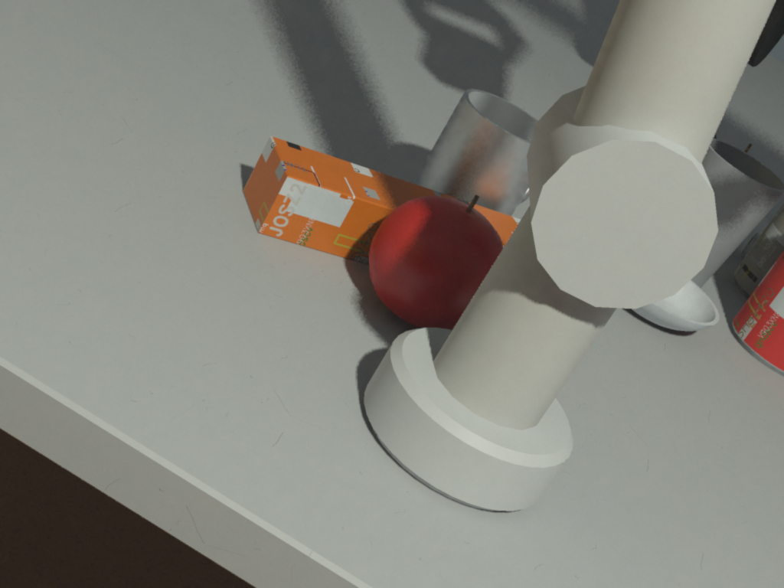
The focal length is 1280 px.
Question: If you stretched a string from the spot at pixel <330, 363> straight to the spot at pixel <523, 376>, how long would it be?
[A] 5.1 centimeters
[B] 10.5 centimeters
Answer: B

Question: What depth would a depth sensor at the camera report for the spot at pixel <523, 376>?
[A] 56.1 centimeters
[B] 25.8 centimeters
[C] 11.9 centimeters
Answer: A

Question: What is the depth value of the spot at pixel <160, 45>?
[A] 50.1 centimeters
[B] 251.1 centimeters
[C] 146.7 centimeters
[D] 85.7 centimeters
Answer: D

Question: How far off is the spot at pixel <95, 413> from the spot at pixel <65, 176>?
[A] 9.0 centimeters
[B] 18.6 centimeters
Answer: B

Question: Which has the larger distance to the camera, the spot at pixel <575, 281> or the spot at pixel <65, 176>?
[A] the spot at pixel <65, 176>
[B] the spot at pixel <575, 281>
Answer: A

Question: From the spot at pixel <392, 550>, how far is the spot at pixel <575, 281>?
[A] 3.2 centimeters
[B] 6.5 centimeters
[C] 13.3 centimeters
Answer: C

